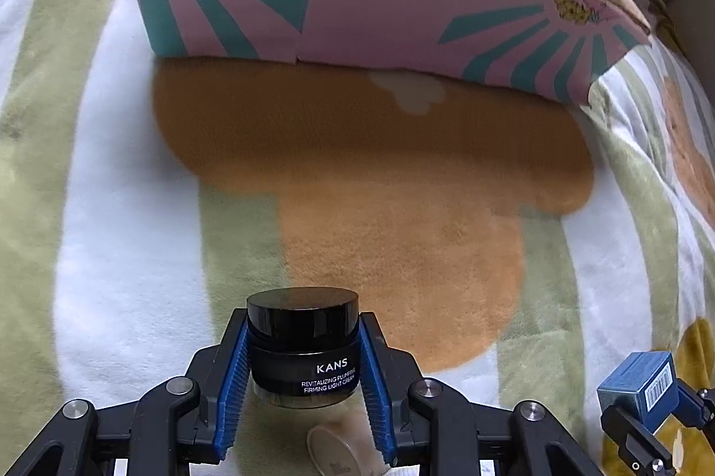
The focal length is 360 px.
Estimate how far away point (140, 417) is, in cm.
6.4
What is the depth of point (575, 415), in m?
0.14
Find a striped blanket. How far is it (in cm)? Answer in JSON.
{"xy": [65, 205], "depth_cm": 14.5}
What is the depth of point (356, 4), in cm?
14.8
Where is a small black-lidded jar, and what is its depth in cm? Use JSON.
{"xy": [302, 330], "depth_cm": 9.3}
